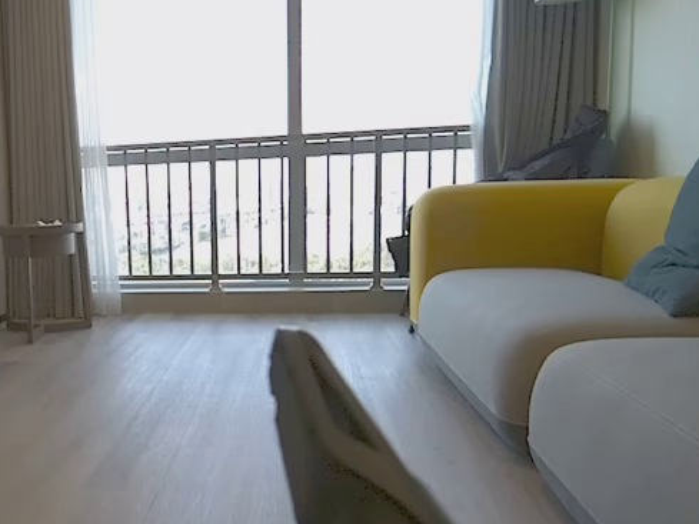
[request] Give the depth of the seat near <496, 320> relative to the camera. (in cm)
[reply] 198.0 cm.
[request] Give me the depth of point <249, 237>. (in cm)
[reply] 365.0 cm.
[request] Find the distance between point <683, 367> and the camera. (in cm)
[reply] 142.2 cm.
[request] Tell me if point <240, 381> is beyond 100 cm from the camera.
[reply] Yes.
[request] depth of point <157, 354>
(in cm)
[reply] 280.0 cm.
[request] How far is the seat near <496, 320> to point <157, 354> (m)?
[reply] 1.395 m.
